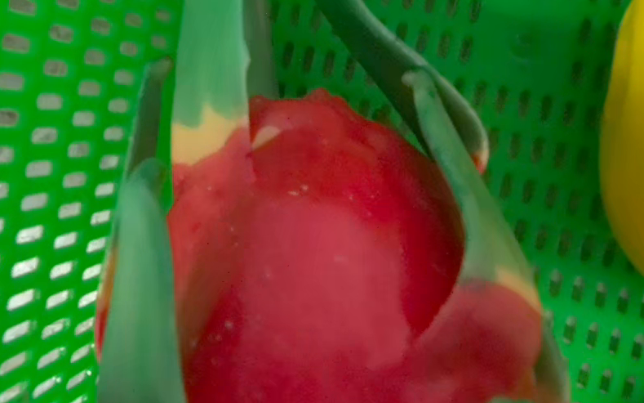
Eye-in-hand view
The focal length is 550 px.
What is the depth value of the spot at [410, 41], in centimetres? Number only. 16.2
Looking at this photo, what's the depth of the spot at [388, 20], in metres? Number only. 0.161
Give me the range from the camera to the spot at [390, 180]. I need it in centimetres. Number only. 10.2
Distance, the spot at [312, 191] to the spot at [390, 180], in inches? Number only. 0.6
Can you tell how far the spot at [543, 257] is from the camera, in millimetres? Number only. 169
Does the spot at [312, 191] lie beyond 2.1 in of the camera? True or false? True.
